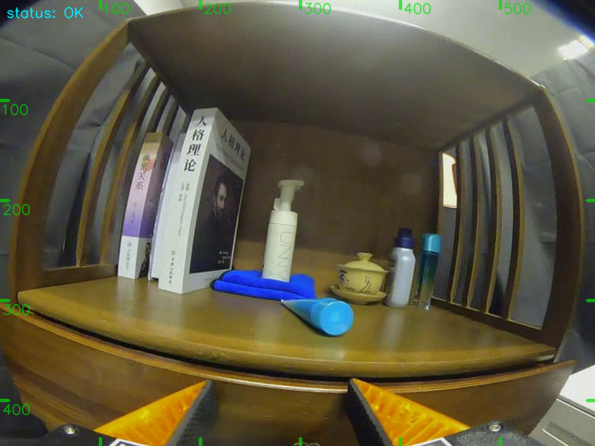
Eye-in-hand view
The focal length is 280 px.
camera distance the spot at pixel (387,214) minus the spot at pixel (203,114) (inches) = 9
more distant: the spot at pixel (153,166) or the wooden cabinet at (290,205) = wooden cabinet at (290,205)
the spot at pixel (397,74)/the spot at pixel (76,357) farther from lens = spot at pixel (397,74)
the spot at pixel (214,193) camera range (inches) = 13
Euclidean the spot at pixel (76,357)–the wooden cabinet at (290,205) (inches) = 14
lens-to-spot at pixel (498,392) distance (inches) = 5
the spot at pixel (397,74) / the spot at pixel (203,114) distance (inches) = 10
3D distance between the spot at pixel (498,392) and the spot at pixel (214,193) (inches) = 15
